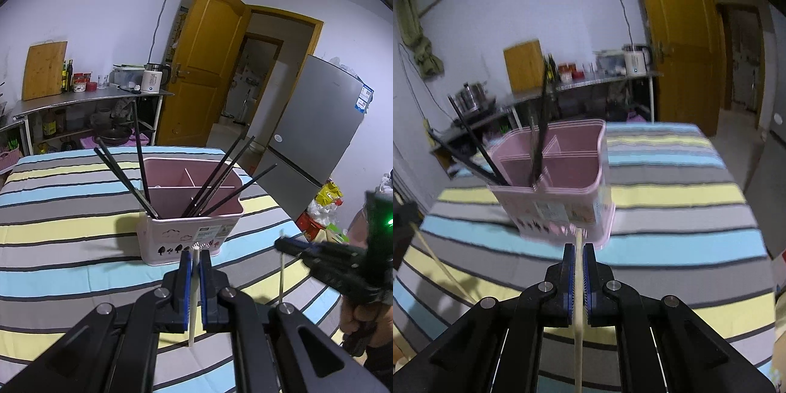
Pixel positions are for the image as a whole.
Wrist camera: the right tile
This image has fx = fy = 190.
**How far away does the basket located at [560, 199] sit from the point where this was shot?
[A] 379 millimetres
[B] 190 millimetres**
B

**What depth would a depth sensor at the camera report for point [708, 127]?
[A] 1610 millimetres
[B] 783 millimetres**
A

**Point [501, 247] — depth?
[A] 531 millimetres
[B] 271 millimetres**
B

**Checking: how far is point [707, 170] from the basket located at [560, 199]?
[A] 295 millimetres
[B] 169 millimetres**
A

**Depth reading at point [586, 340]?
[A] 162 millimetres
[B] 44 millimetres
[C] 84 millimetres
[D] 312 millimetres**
A

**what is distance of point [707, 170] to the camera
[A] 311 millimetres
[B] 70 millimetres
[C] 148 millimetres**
A

